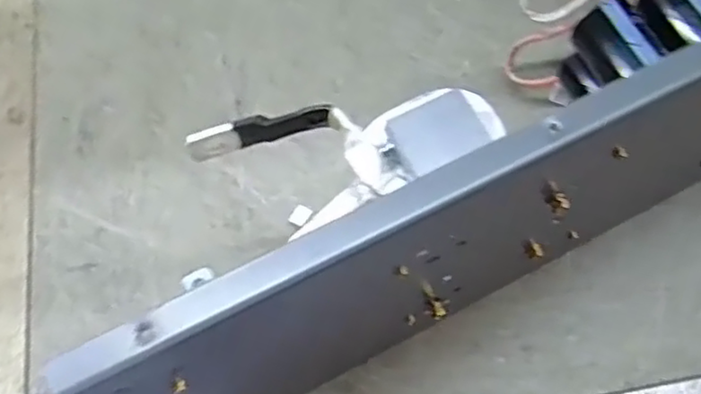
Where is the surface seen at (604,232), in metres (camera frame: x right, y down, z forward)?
(0.175, 0.025, 0.437)

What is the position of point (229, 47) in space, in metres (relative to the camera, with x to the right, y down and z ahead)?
(-0.086, -0.112, 0.532)

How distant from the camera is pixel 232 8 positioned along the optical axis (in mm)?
546

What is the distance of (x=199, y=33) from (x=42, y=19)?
0.12m

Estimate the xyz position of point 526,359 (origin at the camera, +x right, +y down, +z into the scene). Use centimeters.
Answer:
(11.4, 10.5, 41.5)

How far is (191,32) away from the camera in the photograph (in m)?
0.54

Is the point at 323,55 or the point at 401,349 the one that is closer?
the point at 401,349

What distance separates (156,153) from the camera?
502 millimetres

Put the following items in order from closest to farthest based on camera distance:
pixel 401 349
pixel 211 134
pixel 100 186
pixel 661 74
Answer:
pixel 661 74 → pixel 211 134 → pixel 401 349 → pixel 100 186

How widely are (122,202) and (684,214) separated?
0.39 metres

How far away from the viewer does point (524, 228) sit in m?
0.38

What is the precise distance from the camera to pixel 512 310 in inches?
16.82

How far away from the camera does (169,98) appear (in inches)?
20.42

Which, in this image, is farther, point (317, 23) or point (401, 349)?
point (317, 23)

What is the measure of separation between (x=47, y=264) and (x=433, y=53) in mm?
305

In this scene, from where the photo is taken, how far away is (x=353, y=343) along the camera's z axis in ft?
1.35

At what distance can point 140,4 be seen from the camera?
1.821ft

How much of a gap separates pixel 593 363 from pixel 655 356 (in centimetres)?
4.1

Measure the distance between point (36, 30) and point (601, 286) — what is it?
457 millimetres

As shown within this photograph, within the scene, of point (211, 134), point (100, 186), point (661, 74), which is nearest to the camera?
point (661, 74)

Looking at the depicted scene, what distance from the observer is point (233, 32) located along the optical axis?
1.762ft

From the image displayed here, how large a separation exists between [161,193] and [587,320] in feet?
1.00
